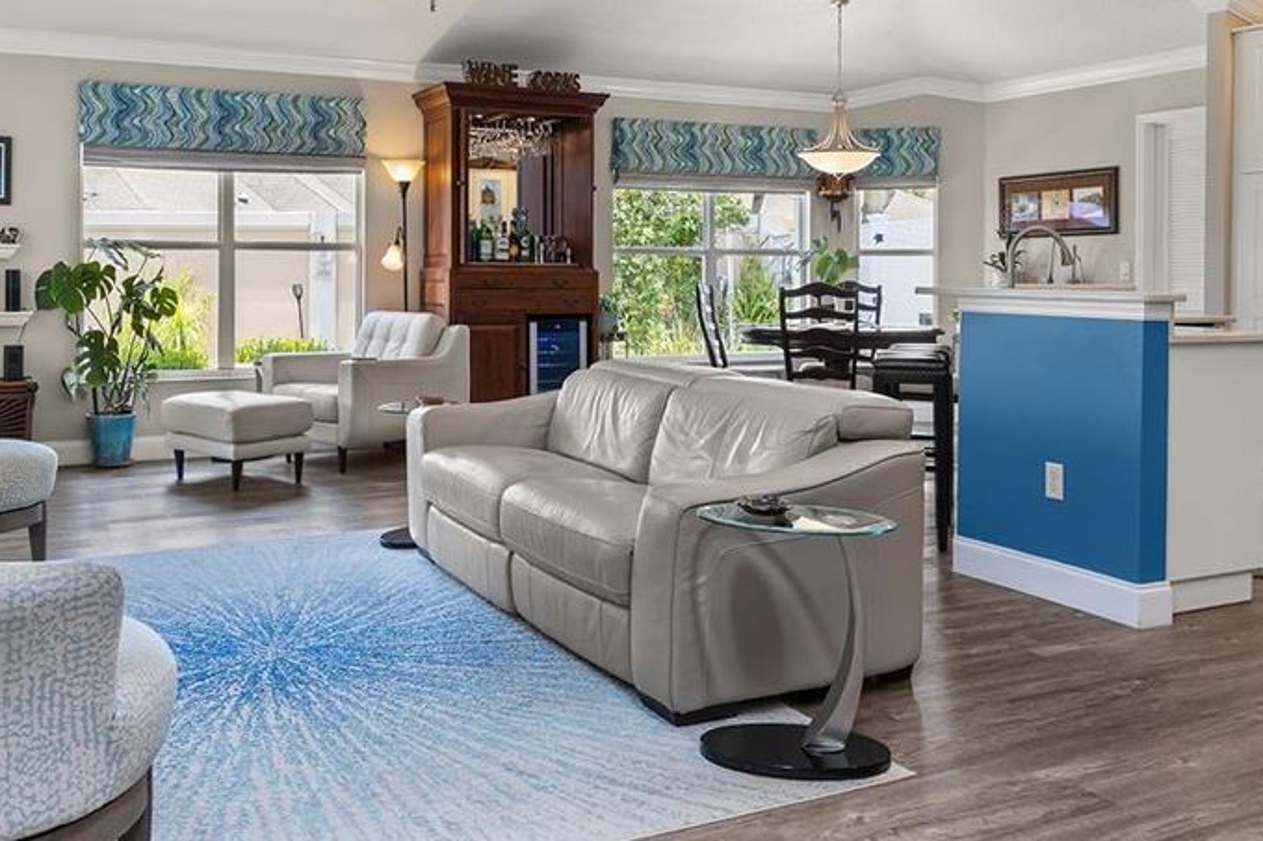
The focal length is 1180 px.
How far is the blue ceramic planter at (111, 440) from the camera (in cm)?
668.8
